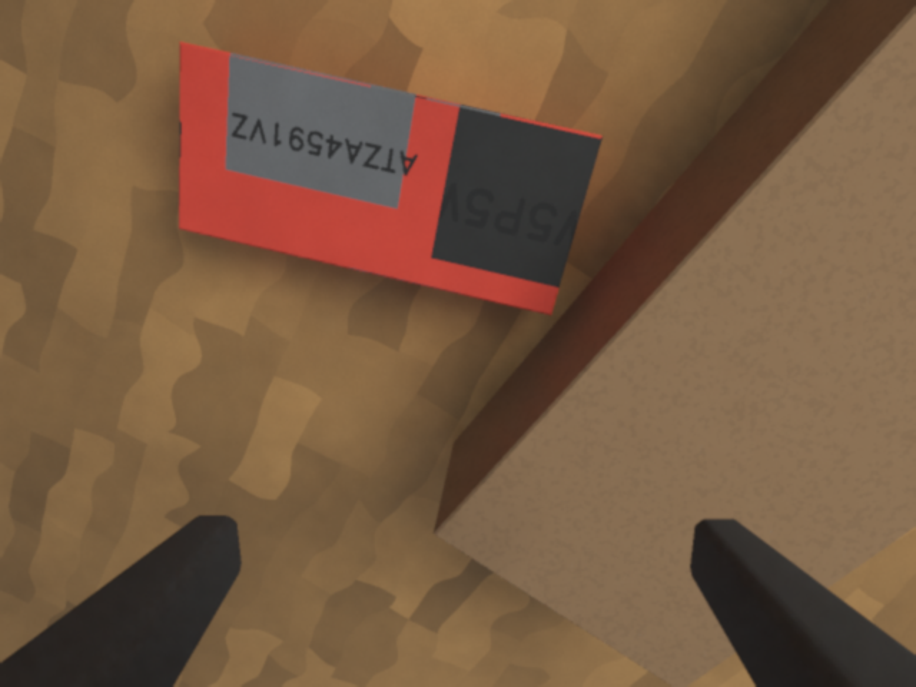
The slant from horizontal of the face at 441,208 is 0°.
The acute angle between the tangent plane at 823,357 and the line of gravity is 90°.
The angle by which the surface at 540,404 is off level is 89°.
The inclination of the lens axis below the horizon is 67°.
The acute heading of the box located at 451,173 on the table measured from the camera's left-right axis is 12°.
